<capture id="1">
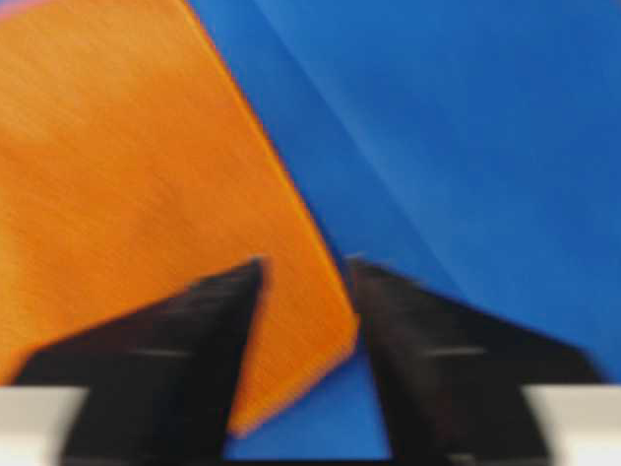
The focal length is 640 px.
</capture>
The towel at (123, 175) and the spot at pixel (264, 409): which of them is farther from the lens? the towel at (123, 175)
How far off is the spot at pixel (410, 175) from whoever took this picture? 30.7 cm
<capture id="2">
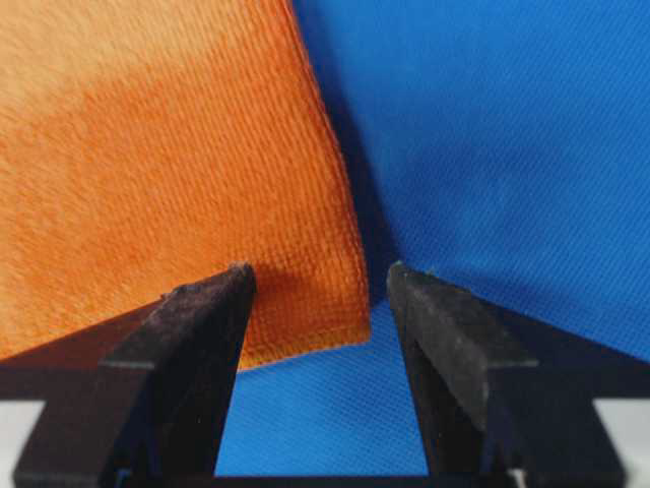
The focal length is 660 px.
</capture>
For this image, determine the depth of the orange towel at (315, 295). 17.1 cm
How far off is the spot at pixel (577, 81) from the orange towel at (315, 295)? 8.7 cm
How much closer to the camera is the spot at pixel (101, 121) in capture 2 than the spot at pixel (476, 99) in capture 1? 13.7 cm
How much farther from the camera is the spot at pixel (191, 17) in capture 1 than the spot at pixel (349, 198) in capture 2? 18.6 cm
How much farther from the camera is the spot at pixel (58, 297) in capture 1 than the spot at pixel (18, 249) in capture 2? 10.3 cm
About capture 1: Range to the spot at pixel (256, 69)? 34.0 cm
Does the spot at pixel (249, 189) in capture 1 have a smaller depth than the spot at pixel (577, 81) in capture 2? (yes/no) no
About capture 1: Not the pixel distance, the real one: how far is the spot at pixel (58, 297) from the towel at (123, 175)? 6.7 cm
